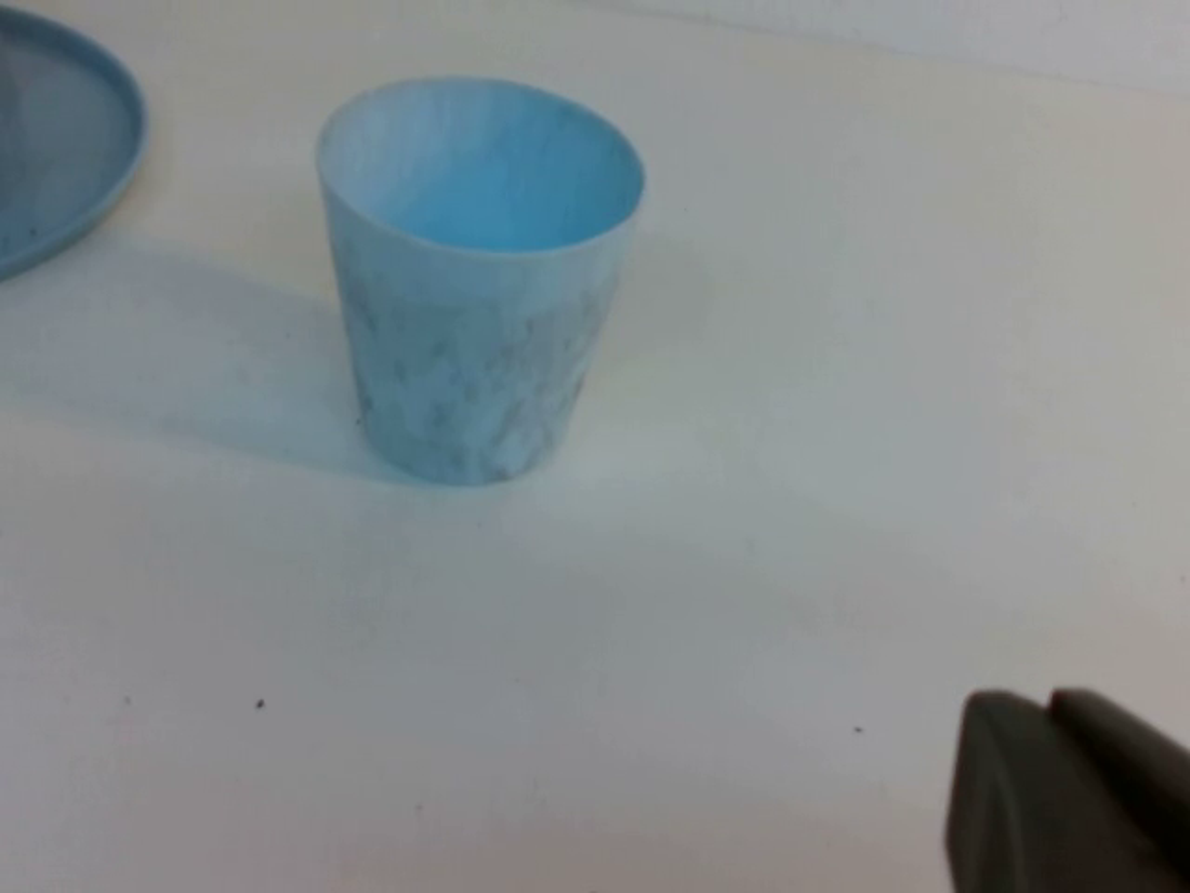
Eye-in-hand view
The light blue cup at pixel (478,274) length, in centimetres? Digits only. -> 9.9
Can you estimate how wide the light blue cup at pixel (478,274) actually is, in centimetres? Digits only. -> 6.6
